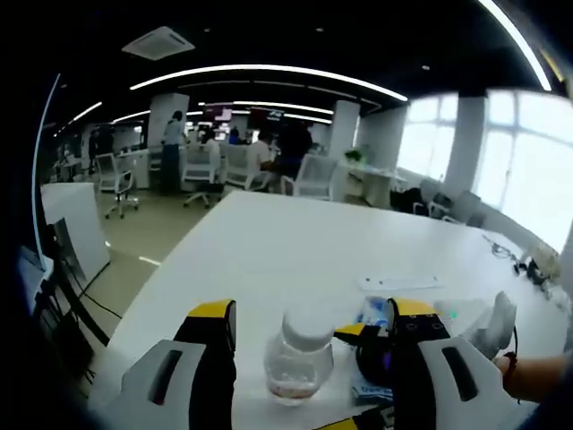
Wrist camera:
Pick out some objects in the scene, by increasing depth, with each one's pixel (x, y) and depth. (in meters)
- clear plastic bottle: [298, 360]; 0.105 m
- white office chair: [467, 203]; 1.547 m
- white office chair: [314, 179]; 2.107 m
- white office chair: [201, 167]; 2.304 m
- white office chair: [238, 172]; 2.384 m
- white office chair: [429, 189]; 2.451 m
- green potted plant: [354, 155]; 3.439 m

